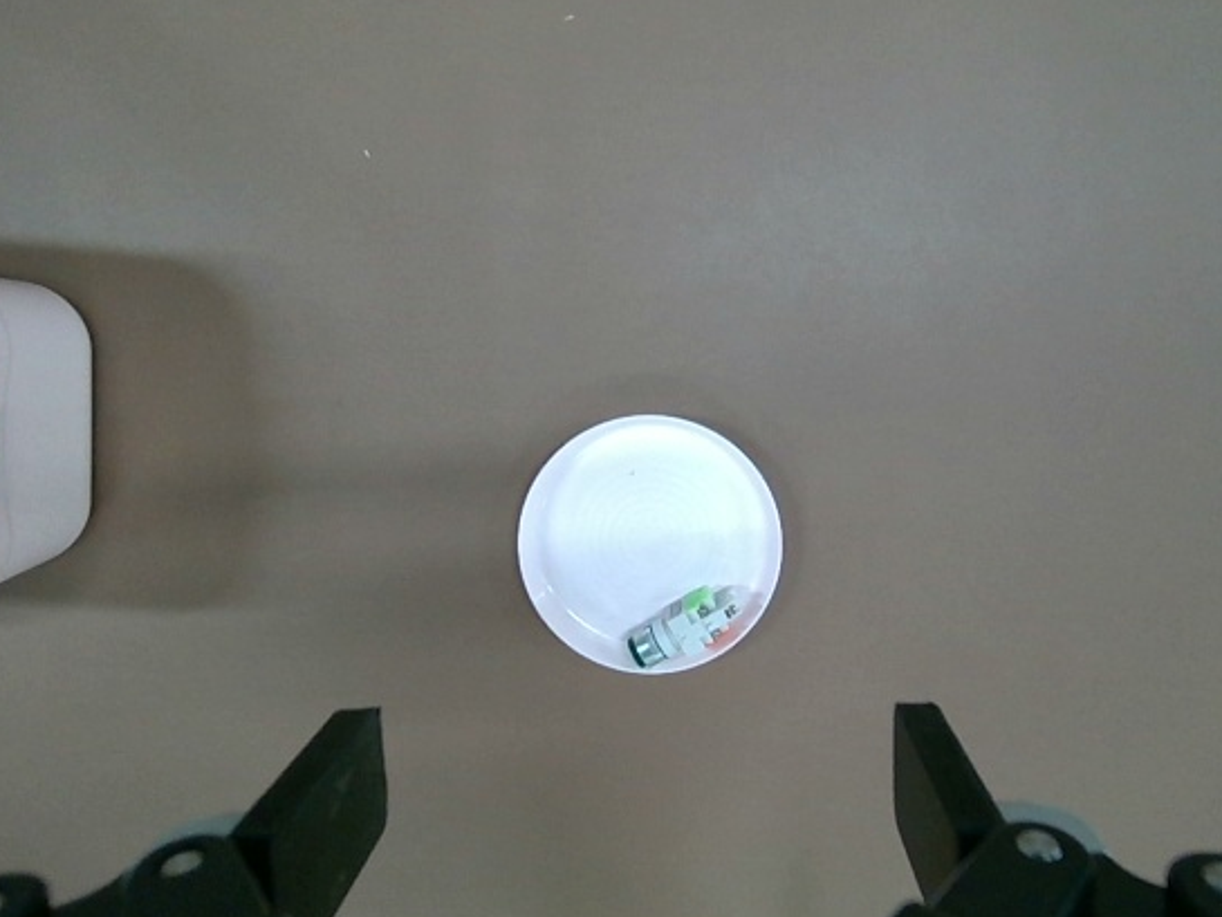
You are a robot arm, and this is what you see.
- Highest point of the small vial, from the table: 3.4cm.
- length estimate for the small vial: 9.0cm.
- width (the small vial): 3.8cm.
